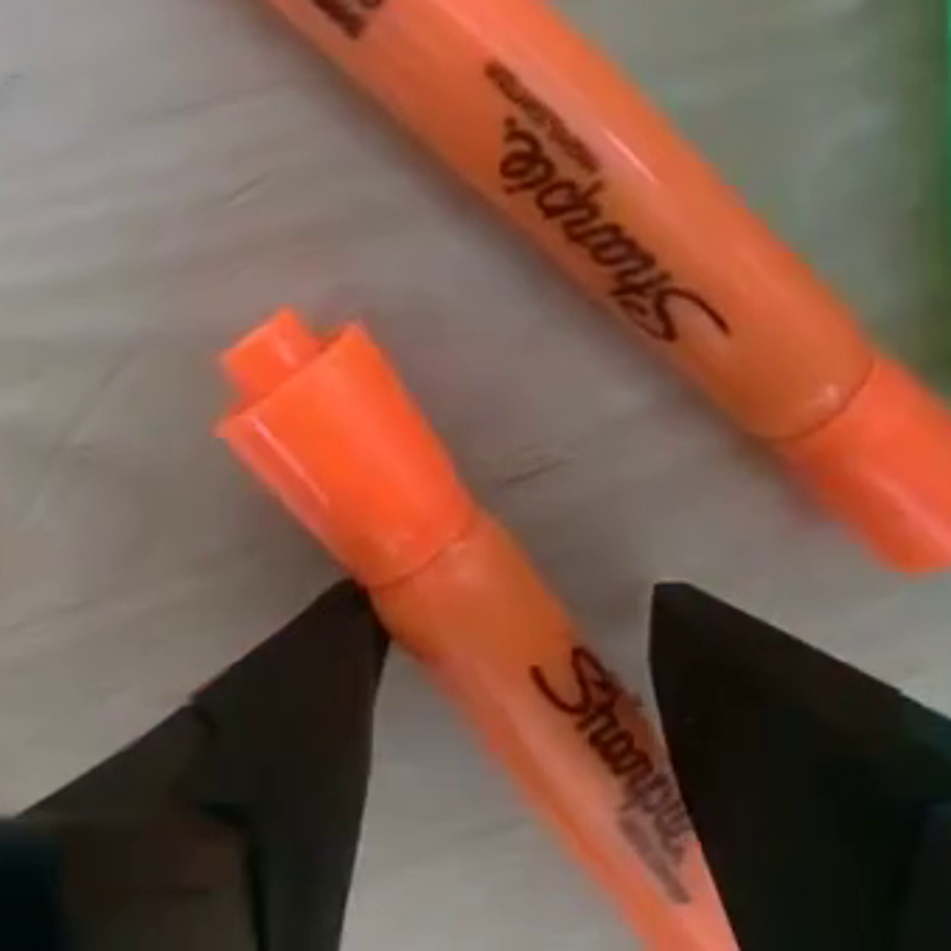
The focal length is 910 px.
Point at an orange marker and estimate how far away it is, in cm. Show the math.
Pixel: (425, 15)
Endpoints: (574, 276), (688, 149)
Size in the image = sqrt((688 - 574)^2 + (276 - 149)^2) = 171 px
Actual size ≈ 1.7 cm
Depth = focal length * actual size / size in the image = 910 * 1.7 / 171 = 9.0 cm
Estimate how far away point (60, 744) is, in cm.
10.5
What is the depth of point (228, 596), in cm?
10.4
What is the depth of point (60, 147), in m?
0.09
